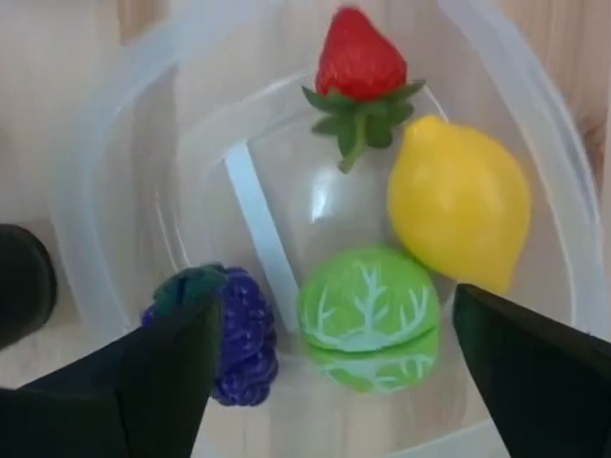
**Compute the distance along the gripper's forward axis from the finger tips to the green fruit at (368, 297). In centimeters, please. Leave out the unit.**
1.5

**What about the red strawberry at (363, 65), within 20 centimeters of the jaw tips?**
Yep

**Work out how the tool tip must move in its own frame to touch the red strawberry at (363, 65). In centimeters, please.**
right: 1.0 / up: 6.1 / forward: 4.5

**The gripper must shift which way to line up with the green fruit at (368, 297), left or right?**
right

